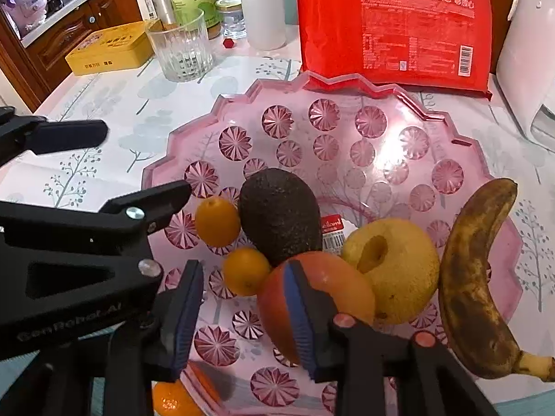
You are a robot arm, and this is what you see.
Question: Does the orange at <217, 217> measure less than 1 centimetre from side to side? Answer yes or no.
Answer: no

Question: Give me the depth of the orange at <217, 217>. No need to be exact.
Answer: 18 centimetres

